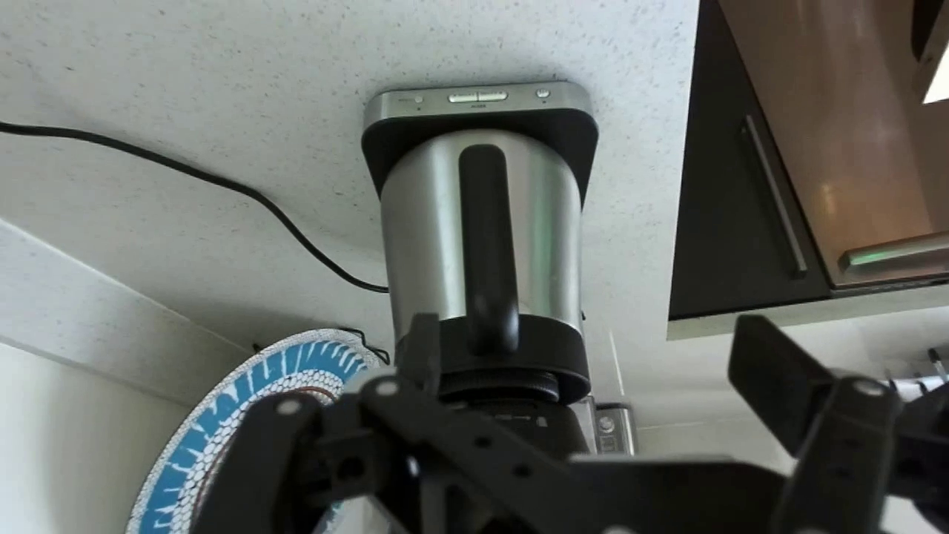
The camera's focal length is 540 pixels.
* **est. length of the handle at [488, 248]:** 0.119 m.
* **depth reading for the handle at [488, 248]:** 0.292 m.
* **width of the handle at [488, 248] in scene:** 0.027 m.
